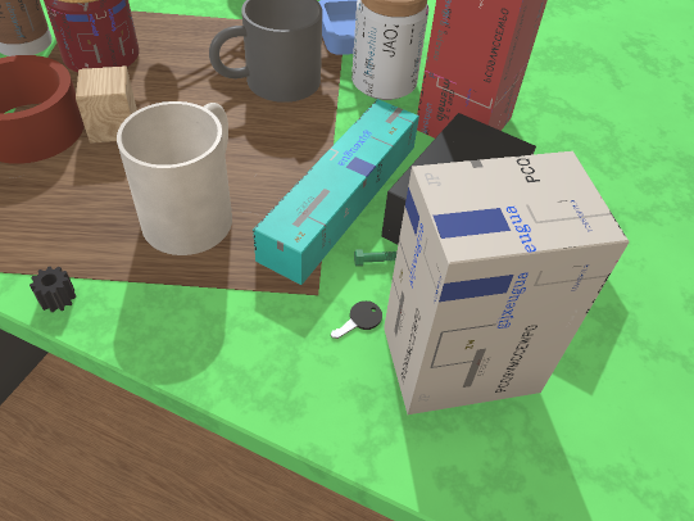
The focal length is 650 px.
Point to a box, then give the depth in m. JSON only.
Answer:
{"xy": [494, 276], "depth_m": 0.329}

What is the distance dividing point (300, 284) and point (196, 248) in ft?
0.289

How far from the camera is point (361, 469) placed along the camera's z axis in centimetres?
41.6

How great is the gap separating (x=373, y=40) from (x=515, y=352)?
1.120ft

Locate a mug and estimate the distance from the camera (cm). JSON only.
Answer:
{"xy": [182, 191], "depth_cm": 46.2}

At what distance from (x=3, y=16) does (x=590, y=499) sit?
666 millimetres

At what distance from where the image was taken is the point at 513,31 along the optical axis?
503 millimetres

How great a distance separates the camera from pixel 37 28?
661 mm

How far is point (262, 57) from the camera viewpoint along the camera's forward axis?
0.609 m

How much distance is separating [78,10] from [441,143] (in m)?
0.356

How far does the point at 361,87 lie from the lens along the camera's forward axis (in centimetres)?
65.2

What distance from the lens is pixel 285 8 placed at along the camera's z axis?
64.3 centimetres

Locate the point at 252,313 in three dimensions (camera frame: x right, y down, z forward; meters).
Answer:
(-0.071, 0.039, 0.485)

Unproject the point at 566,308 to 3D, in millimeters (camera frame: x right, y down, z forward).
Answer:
(125, 27, 370)

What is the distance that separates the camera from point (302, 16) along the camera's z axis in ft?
2.115

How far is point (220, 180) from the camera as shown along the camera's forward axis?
48.3 centimetres
